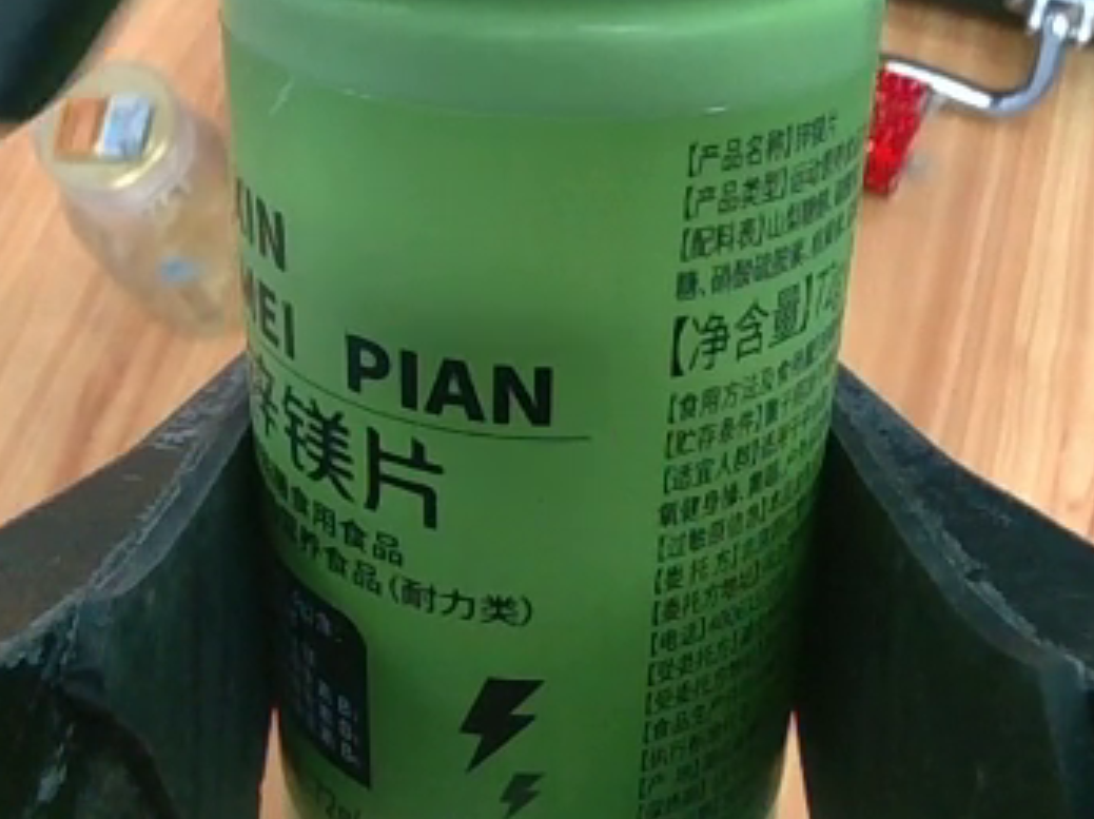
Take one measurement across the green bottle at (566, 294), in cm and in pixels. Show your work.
Actual size ≈ 4.3 cm
Opposite edges: (245, 266), (840, 318)
Size in pixels = √((840 − 245)² + (318 − 266)²) = 597 px
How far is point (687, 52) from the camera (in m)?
0.081
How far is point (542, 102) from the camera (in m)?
0.081
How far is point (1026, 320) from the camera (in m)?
0.420
